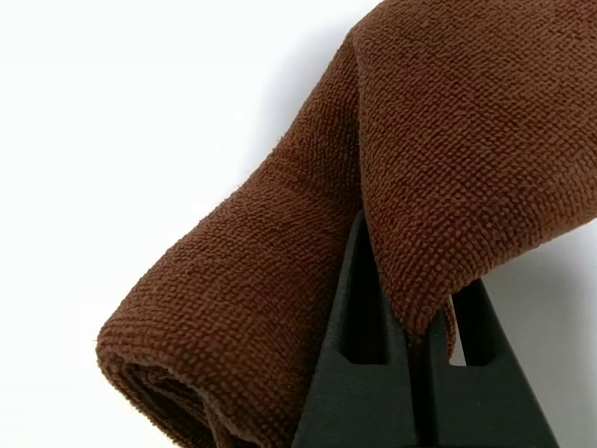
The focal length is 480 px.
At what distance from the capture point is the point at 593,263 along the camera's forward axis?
0.144m

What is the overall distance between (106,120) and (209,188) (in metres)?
0.048

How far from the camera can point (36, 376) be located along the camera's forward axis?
15.7cm

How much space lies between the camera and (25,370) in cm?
15.8

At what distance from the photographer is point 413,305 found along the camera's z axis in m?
0.095

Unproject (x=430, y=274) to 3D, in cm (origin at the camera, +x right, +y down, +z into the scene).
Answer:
(2.7, 1.0, 9.5)

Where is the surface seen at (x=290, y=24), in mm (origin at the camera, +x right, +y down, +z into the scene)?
(-2, -78, 190)

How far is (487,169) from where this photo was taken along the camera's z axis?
9.8 centimetres

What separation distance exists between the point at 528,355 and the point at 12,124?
19.8cm

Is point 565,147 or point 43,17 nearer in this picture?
point 565,147

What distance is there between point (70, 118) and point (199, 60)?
5.1 cm

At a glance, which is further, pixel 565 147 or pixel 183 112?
pixel 183 112

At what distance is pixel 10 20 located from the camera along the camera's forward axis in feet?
0.670

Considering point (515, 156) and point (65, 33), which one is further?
point (65, 33)

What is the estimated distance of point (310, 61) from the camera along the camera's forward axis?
0.601 ft

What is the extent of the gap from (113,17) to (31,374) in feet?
0.446

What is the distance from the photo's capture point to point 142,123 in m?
0.182

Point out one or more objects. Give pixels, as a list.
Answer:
- dark brown fuzzy rolled cloth (470, 155)
